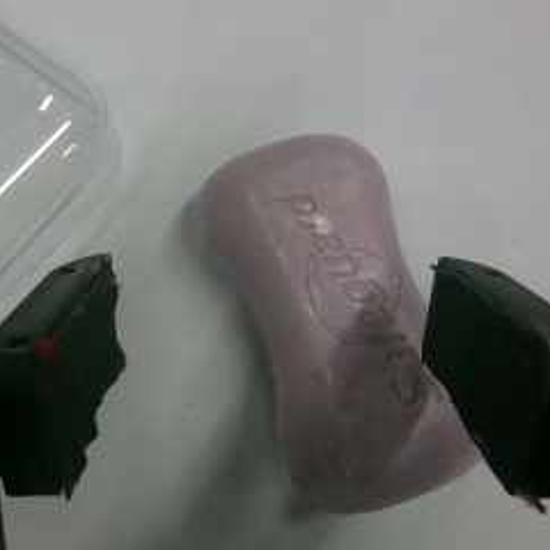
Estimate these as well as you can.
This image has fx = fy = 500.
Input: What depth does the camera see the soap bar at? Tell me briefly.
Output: Roughly 4.6 inches.
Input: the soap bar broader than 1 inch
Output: yes
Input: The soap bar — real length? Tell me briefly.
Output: close to 3.5 inches
